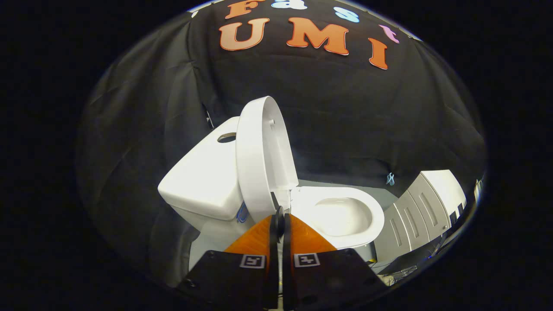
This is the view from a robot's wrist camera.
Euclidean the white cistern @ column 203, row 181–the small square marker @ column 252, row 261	162 millimetres
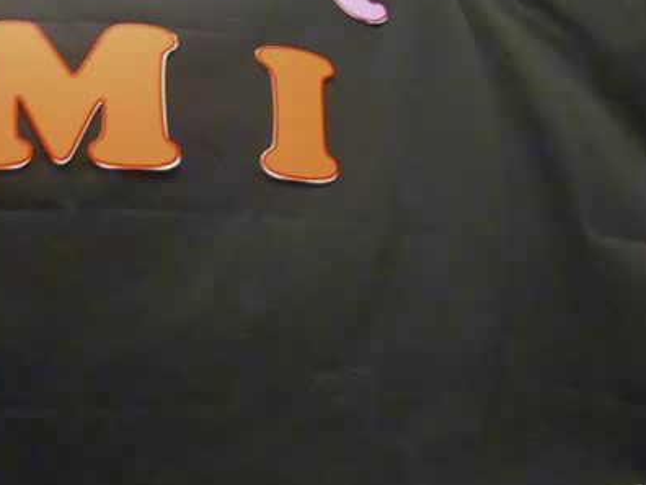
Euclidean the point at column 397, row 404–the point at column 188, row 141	734 millimetres
